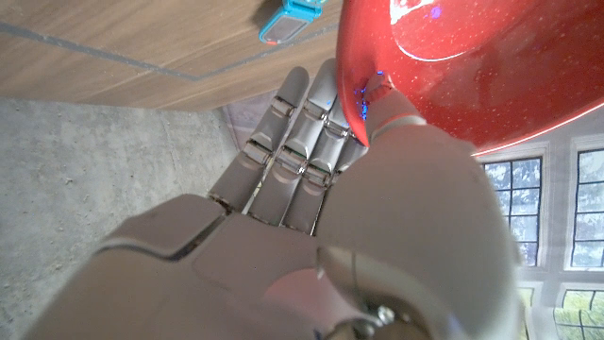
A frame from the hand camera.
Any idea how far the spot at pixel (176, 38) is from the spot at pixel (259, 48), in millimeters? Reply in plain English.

Estimated: 125 mm.

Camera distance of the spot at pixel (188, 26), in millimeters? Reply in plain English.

That's 262 mm.

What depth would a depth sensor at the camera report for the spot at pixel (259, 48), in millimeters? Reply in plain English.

The depth is 358 mm.

